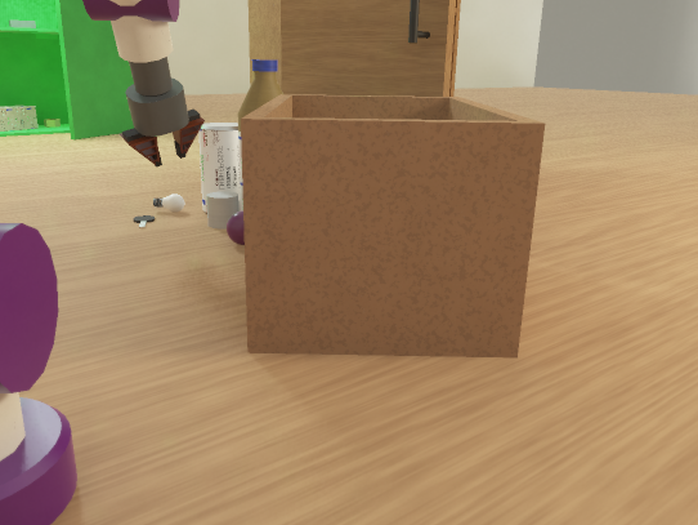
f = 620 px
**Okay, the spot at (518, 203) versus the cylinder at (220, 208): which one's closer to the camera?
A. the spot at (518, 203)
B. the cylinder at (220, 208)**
A

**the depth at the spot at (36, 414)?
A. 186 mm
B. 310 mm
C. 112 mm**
B

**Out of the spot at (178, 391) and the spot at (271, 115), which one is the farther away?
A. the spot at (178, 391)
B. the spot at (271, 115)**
B

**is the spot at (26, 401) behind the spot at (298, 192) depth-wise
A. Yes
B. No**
B

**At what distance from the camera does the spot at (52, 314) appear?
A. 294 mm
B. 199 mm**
A

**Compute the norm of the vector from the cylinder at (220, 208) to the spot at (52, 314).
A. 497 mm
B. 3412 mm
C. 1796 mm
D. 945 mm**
A

